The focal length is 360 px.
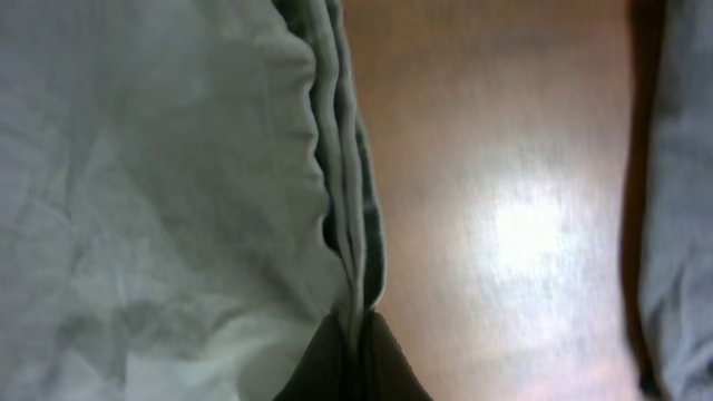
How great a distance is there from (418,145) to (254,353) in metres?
0.154

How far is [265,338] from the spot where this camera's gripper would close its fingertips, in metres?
0.136

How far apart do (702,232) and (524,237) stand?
0.107 metres

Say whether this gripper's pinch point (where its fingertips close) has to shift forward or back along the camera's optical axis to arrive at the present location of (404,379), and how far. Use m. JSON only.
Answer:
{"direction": "back", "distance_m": 0.034}

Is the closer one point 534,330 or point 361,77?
point 361,77

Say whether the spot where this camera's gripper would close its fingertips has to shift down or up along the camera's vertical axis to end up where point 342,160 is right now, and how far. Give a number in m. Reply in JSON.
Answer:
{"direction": "up", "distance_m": 0.054}

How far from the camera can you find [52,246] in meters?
0.195

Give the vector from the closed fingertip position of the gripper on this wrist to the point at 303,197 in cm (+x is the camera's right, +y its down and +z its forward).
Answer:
(-2.5, -3.6, 9.0)

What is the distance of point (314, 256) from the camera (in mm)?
192

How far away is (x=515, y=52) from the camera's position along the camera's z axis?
17.6 centimetres

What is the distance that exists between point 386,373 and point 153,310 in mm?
192

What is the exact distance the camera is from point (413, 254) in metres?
0.213

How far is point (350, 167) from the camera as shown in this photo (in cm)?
17.9

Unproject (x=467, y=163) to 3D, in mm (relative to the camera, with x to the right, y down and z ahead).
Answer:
(62, -19, 195)

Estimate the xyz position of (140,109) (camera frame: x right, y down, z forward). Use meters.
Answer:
(-0.103, -0.043, 0.173)

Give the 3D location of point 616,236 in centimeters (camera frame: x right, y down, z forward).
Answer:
(16.0, 2.3, 21.8)

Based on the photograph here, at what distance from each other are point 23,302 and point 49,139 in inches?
3.91

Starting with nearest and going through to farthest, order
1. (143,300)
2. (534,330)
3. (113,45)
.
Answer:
(113,45)
(143,300)
(534,330)

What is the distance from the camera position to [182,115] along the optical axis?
0.174 m

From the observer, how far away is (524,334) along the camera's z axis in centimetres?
24.2

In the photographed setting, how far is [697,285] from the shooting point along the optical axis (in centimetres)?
22.7

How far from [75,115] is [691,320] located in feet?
1.257

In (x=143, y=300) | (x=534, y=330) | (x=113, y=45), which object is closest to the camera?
(x=113, y=45)

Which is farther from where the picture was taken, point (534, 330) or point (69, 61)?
point (534, 330)

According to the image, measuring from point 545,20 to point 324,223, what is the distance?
0.146 m

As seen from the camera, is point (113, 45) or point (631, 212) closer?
point (113, 45)

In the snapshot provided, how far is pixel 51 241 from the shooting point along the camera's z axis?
0.635 feet
